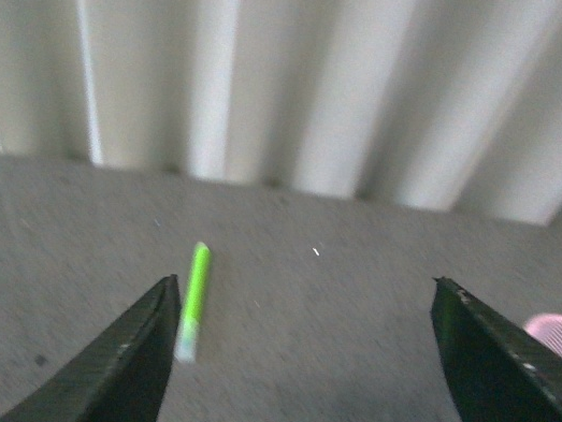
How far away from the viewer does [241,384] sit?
38.5 centimetres

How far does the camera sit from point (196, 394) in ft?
1.214

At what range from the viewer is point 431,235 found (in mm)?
613

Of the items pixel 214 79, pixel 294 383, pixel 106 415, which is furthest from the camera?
pixel 214 79

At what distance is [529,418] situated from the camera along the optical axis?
0.071 meters

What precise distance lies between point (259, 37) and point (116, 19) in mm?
157

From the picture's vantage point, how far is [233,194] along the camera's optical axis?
611 millimetres

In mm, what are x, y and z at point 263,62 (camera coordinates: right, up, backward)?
(-20, 169, -485)

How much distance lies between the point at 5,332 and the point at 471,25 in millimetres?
576

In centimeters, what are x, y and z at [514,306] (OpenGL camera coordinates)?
(28.0, -11.5, -52.6)

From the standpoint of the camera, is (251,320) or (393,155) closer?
(251,320)

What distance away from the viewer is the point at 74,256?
0.469m

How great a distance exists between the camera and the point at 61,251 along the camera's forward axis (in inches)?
18.50

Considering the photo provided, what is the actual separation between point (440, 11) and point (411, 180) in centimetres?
22.3

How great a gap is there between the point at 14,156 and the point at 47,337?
0.299m

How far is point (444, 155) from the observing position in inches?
22.44

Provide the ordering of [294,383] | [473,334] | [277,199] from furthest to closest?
[277,199], [294,383], [473,334]

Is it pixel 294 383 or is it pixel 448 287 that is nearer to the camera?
pixel 448 287

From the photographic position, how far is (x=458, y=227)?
642 millimetres

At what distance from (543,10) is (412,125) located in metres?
0.193

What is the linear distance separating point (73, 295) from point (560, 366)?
44.1cm

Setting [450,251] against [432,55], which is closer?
[432,55]

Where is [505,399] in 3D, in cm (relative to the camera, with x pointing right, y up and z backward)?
(3.9, -3.3, -7.7)
